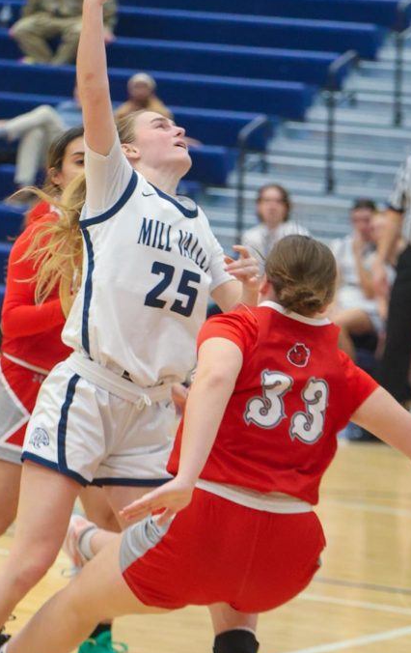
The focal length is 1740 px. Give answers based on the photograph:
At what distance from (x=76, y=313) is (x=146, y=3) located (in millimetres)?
12319

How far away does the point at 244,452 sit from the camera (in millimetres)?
4024

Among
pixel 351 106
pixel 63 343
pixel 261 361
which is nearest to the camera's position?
pixel 261 361

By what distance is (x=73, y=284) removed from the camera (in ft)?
15.0

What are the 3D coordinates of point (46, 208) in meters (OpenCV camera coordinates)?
(-0.45, -0.34, 4.94)

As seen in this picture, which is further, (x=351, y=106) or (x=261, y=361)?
(x=351, y=106)

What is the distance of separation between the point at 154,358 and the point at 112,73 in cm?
1079

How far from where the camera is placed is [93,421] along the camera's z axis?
4261mm

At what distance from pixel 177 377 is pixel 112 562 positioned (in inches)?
19.8

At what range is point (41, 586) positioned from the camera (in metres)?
6.22

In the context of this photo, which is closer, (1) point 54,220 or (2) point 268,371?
(2) point 268,371

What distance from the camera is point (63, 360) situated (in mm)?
4690

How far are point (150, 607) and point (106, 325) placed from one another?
26.6 inches

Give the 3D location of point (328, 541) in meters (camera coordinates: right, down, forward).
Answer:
(0.52, 0.90, 7.41)

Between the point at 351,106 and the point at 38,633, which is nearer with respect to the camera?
the point at 38,633

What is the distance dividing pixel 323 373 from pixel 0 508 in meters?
1.17

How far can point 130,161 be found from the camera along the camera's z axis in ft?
14.6

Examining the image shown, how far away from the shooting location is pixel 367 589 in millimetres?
6513

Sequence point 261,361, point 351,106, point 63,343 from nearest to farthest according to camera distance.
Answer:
point 261,361 → point 63,343 → point 351,106

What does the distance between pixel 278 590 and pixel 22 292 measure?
1.19m

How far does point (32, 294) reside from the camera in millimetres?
4789

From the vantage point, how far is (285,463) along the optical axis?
13.3 feet

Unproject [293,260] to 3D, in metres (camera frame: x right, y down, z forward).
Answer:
(0.21, -0.15, 4.06)
